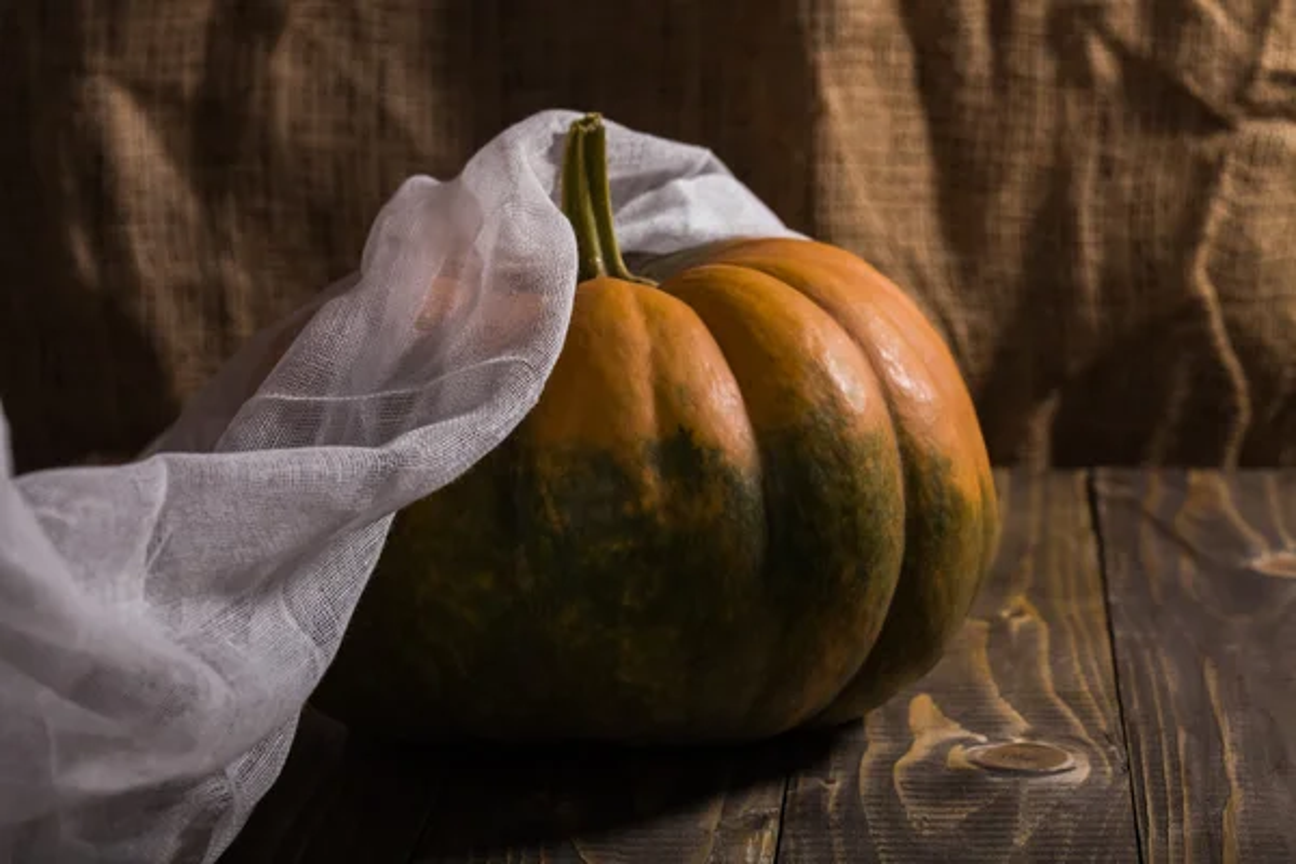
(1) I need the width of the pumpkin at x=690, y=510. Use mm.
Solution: About 271 mm
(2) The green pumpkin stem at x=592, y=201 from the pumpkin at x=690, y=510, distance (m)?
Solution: About 0.180 m
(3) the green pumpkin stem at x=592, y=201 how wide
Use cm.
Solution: About 2.0 cm
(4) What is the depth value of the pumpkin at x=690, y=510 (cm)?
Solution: About 114.0 cm
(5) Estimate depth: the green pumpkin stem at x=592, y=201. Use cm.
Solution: About 126.2 cm
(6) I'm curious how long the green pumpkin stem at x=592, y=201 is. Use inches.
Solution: About 2.6 in
